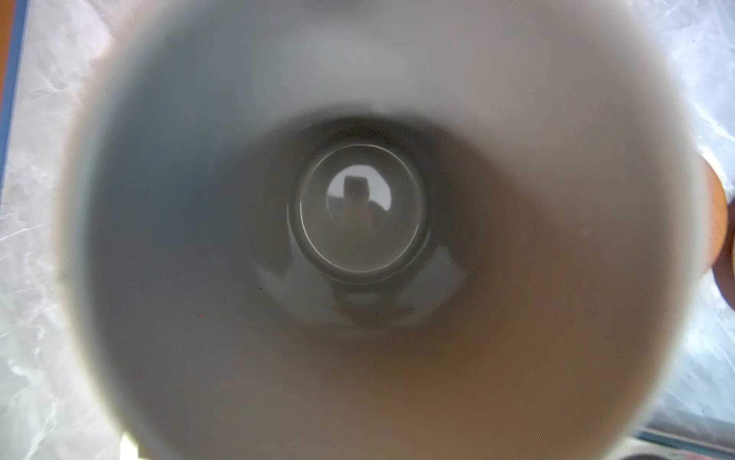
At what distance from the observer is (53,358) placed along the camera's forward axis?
212 millimetres

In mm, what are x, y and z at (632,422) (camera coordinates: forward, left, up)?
(56, -60, -40)

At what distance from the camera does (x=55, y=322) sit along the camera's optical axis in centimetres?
21.1

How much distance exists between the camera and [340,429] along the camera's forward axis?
0.063 m

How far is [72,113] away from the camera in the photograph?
0.680 feet

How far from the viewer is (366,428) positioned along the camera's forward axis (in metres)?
0.063

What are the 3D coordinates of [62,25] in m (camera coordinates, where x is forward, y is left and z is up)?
(0.206, 0.238, 0.150)

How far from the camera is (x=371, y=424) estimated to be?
64 mm

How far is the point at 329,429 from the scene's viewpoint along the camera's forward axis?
0.231ft

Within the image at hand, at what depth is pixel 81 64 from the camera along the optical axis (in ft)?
0.676

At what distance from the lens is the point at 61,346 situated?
0.212m

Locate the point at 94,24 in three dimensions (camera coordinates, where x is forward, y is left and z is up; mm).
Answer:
(205, 210, 150)
